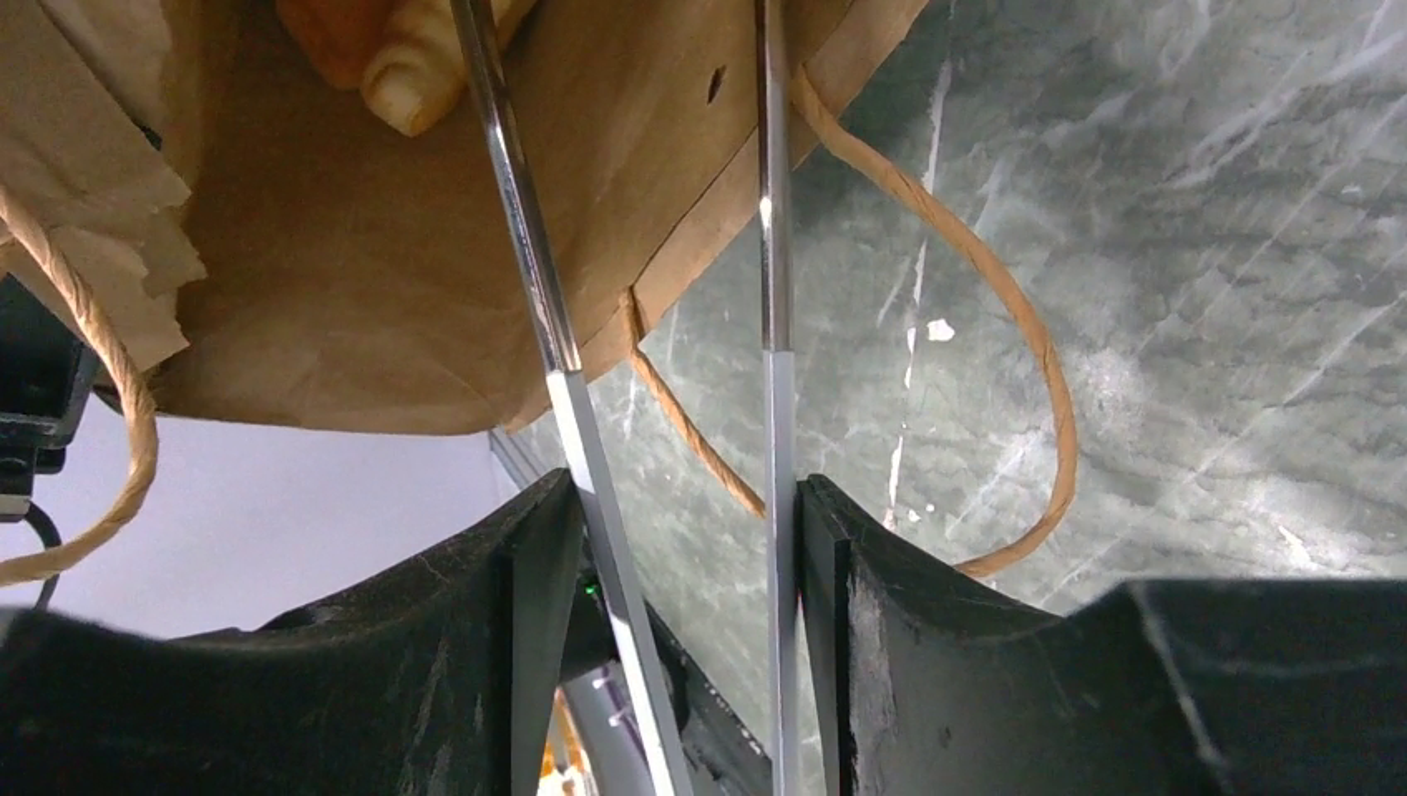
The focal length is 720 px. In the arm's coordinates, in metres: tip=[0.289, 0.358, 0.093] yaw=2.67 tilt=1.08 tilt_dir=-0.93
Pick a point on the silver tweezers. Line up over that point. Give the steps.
Silver tweezers: at (518, 216)
Spot straight below the gripper: (963, 395)
Offset right in the image: about -0.022 m
Offset up in the image: about 0.054 m
Image right, in the arm's axes = (cos(yaw), sin(yaw)) = (cos(2.67), sin(2.67)) = (-0.891, 0.454)
Image up, in the arm's axes = (-sin(yaw), cos(yaw)) = (-0.454, -0.891)
Move = offset right * image right + offset up * image up = -0.022 * (-0.891, 0.454) + 0.054 * (-0.454, -0.891) = (-0.005, -0.058) m
Target = tip + move = (0.289, 0.358) + (-0.005, -0.058) = (0.284, 0.300) m
Length of the move = sqrt((-0.005)^2 + (-0.058)^2) = 0.058 m
Already lined up (within 0.02 m)? 0.058 >= 0.02, so no
